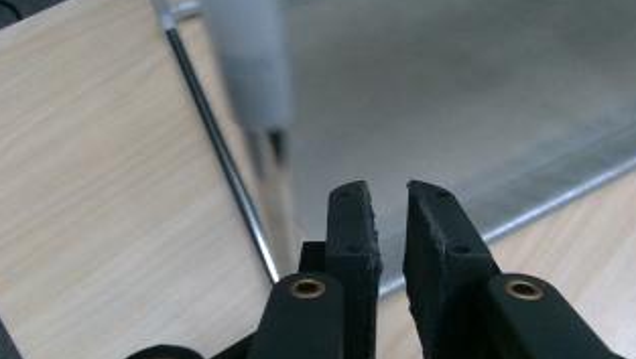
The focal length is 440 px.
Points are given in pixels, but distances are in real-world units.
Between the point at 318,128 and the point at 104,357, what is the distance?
177mm

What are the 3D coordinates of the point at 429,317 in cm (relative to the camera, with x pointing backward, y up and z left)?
(-8.1, -2.6, -2.1)

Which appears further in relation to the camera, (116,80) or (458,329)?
(116,80)

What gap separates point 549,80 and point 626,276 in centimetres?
14.9

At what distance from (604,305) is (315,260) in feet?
0.709

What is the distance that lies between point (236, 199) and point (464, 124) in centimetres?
15.7

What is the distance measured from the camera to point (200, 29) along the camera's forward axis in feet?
1.147

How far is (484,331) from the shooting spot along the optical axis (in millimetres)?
73

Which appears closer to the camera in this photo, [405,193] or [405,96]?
[405,193]

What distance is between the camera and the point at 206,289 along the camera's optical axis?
0.242 meters

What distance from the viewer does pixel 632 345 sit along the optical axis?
0.708 feet

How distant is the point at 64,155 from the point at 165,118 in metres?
0.066

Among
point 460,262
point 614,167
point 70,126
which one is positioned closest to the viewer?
point 460,262

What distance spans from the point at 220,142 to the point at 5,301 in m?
0.143

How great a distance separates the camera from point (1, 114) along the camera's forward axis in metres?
0.310

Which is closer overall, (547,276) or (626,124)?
(547,276)

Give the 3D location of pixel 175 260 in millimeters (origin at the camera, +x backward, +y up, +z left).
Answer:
(-251, -46, 79)

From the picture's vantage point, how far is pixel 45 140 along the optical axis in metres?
0.298

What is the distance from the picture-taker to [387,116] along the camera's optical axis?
298mm

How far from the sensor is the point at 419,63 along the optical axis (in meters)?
0.323

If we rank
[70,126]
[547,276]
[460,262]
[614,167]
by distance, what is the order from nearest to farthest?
[460,262], [547,276], [614,167], [70,126]

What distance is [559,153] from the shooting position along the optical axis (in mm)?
279

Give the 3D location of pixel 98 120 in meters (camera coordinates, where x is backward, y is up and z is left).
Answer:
(-0.305, 0.039, 0.146)
